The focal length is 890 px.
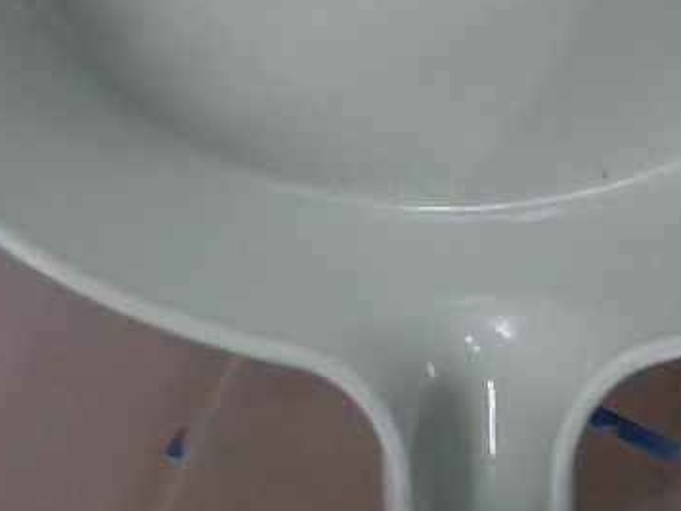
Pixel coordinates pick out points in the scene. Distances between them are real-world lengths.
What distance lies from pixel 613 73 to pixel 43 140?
4.49 inches

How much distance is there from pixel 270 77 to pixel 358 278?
0.05 meters

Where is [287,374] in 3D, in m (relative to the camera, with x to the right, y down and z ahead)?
(-0.024, 0.054, 0.409)

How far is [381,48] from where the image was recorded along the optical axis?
18.9 cm

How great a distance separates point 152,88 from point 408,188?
58 mm

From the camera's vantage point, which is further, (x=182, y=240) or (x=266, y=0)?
(x=266, y=0)

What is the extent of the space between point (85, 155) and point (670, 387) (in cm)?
32.8

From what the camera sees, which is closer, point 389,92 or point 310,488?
point 389,92

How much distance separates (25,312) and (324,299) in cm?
28.1

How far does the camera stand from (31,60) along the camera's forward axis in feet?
0.58

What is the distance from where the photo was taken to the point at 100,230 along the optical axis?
0.15 metres

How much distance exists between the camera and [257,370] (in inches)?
16.10

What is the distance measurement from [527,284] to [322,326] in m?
0.04

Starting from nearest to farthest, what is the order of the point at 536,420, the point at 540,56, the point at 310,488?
the point at 536,420 → the point at 540,56 → the point at 310,488

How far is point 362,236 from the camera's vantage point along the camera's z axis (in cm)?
18.2

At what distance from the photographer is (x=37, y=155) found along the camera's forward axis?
0.16 m

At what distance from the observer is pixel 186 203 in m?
0.18

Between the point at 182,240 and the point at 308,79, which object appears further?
the point at 308,79

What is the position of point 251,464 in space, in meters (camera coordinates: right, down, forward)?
(-0.041, 0.096, 0.414)

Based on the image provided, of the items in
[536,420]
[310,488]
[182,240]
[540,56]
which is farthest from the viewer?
[310,488]

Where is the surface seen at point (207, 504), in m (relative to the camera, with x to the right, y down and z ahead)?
(-0.061, 0.115, 0.416)

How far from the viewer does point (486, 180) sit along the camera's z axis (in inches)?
7.46

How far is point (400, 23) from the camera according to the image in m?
0.19
